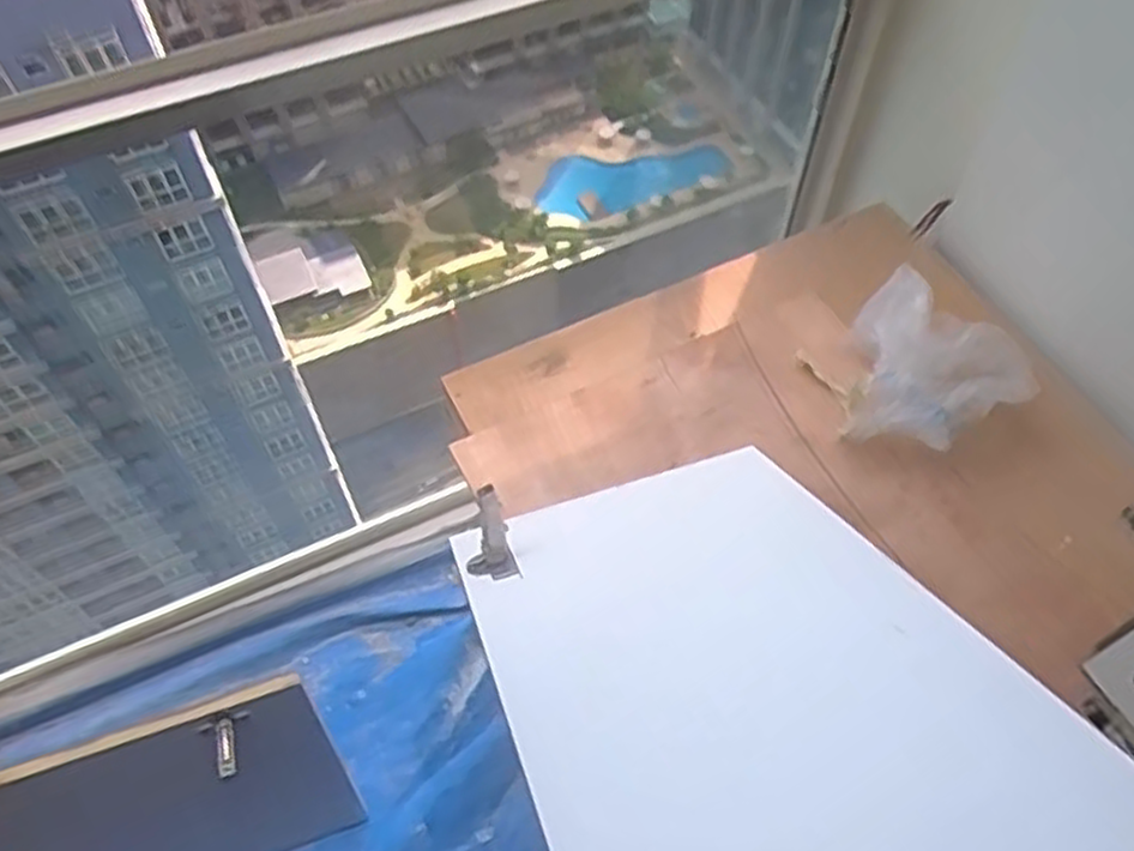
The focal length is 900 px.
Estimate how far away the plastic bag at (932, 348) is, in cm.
91.2
